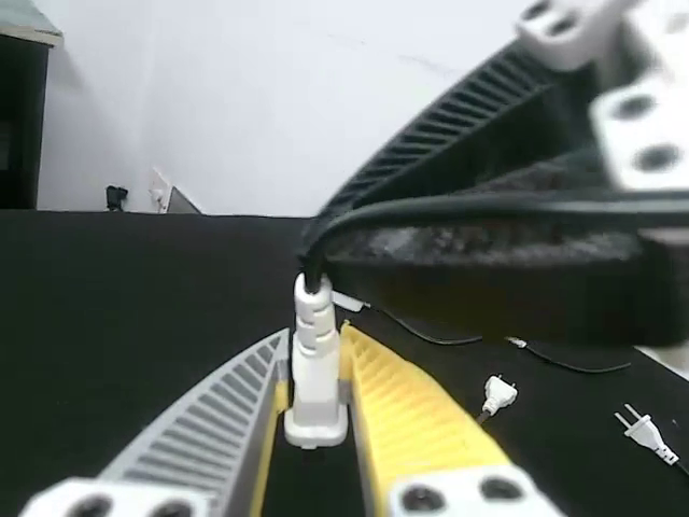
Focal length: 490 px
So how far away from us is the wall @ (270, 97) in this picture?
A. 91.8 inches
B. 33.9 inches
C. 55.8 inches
B.
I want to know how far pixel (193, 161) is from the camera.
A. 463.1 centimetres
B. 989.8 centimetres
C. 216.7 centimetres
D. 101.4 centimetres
D.
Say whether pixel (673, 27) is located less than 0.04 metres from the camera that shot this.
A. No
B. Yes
A.
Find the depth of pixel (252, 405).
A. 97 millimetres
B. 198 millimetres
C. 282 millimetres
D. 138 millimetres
A.
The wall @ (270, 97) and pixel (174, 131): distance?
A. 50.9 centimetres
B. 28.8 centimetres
B.
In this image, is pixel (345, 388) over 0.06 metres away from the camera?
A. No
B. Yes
B.
